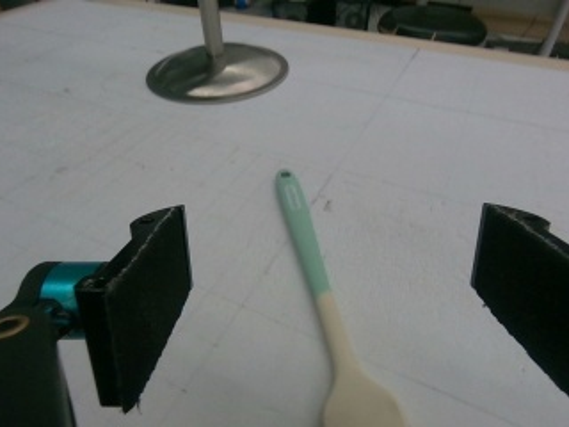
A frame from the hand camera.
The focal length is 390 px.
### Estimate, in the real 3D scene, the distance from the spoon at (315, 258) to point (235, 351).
6.6 centimeters

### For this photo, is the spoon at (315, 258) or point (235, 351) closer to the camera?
point (235, 351)

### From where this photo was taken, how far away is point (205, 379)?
16.9 centimeters

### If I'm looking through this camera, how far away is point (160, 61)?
42.6 centimeters

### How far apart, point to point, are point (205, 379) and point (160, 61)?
36.6 centimeters

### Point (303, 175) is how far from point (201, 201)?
7.2 centimeters

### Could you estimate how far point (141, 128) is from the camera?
32.8 centimeters

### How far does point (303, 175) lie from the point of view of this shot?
27.3 centimeters

